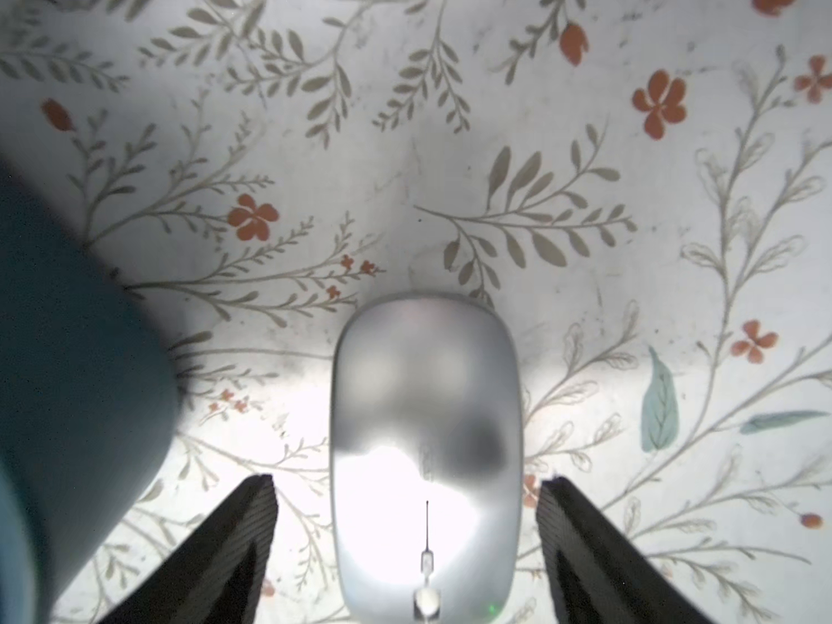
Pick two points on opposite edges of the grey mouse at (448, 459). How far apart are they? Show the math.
Real size ≈ 5.5 cm
Edge pixels: (331, 459), (522, 459)
Apparent size = 522 - 331 = 191 px
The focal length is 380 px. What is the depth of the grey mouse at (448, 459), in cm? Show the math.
Distance from the camera = focal length * real size / apparent size = 380 * 5.5 / 191 = 10.9 cm
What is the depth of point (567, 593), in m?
0.082
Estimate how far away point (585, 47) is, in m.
0.108
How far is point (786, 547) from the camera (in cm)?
13.5
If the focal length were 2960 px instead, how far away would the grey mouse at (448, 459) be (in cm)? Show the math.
Distance from the camera = focal length * real size / apparent size = 2960 * 5.5 / 191 = 85.2 cm
